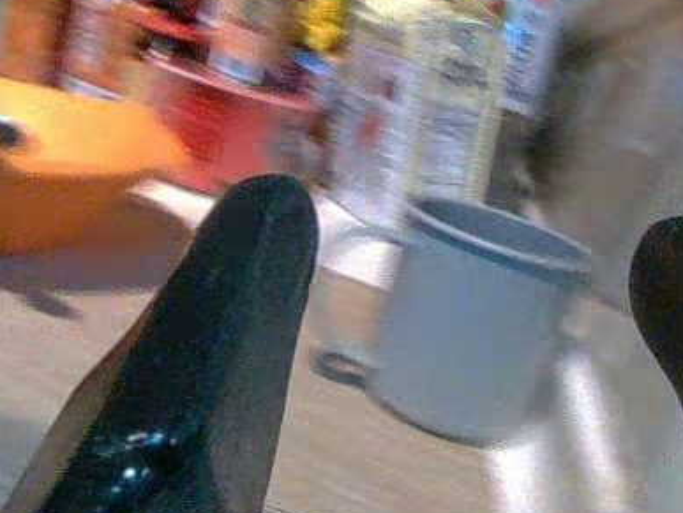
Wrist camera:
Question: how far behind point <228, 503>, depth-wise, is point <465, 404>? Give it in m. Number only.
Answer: 0.213

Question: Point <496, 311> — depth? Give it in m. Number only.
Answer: 0.264

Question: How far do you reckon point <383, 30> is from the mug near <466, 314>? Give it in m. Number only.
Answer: 0.343

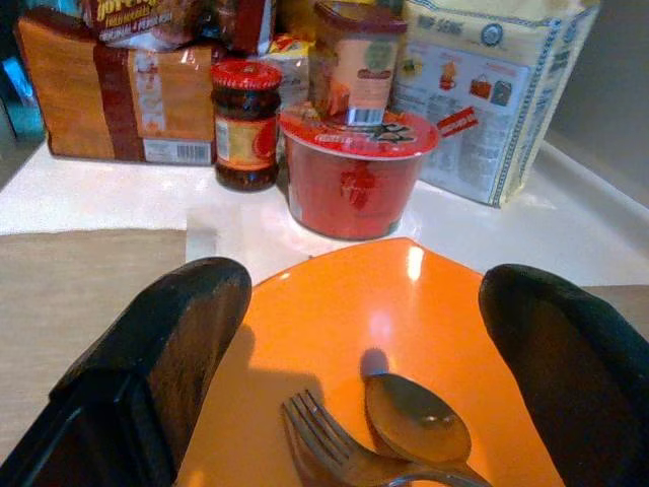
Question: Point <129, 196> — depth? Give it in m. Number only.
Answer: 0.375

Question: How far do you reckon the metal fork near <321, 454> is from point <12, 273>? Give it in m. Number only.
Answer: 0.245

